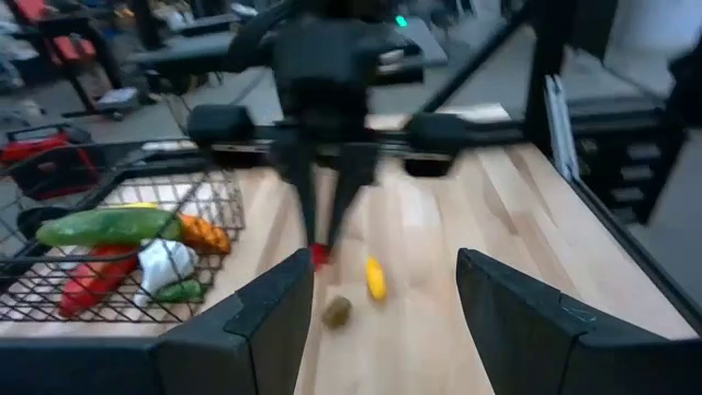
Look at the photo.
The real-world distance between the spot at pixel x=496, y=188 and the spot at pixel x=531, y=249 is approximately 12.6 cm.
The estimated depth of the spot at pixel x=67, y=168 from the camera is 236.7 cm.
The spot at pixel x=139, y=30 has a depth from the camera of 90.0 cm.
